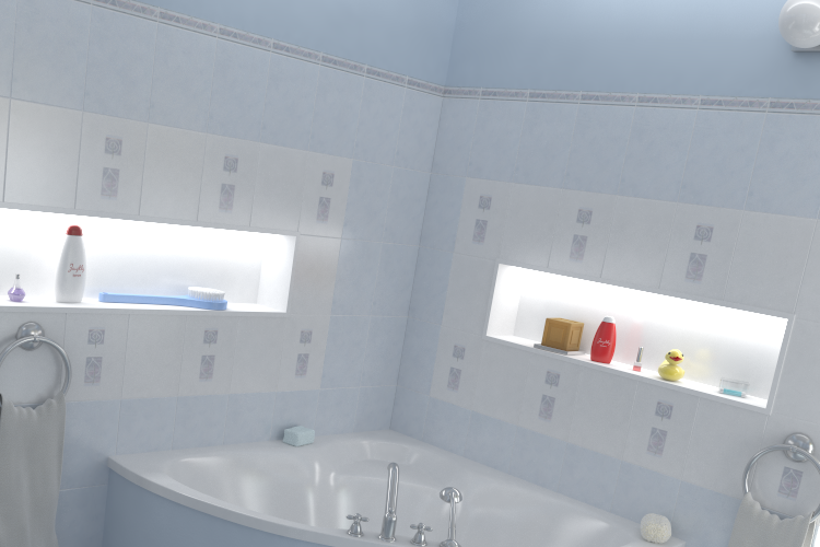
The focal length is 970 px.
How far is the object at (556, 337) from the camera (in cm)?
408.2
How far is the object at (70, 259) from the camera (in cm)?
345.2
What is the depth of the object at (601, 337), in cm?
391.8
